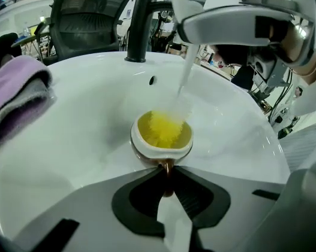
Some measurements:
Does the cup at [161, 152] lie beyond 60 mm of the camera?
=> Yep.
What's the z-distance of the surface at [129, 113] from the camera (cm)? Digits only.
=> 16.3
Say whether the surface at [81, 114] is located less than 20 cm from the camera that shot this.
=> Yep.
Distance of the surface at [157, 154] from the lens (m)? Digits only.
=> 0.107
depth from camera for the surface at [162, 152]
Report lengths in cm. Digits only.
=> 10.5
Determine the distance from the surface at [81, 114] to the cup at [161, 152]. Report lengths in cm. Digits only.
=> 11.3
